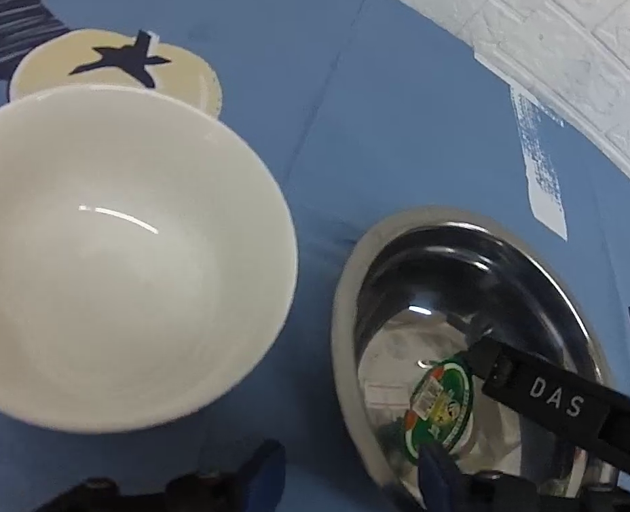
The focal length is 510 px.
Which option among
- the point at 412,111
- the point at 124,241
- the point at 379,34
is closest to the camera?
the point at 124,241

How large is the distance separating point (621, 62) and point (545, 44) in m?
0.080

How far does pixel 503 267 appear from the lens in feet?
0.704

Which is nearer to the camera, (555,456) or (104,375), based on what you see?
(104,375)

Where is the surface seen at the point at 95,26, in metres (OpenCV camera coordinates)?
(-0.123, -0.130, 0.242)

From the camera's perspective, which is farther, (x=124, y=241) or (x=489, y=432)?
(x=489, y=432)

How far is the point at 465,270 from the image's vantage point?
0.215m

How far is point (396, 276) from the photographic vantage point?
202 mm

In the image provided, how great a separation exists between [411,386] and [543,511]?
0.405 ft

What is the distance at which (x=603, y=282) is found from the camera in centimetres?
33.6

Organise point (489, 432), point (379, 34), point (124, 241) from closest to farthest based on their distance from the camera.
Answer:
point (124, 241) < point (489, 432) < point (379, 34)

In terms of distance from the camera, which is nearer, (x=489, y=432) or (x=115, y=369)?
(x=115, y=369)

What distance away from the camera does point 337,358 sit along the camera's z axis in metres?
0.145

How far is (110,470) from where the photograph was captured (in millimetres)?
140

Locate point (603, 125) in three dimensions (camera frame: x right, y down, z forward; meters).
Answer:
(0.301, -0.151, 0.468)

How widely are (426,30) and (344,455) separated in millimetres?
373

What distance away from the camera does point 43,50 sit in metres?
0.217

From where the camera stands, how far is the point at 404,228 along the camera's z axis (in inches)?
7.35

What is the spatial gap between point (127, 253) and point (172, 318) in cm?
2.8

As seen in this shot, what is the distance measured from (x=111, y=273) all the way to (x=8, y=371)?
0.056m

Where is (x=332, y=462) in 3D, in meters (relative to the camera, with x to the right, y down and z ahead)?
(0.005, 0.075, 0.174)

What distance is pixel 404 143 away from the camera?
0.302 meters

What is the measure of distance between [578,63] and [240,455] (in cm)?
47.0
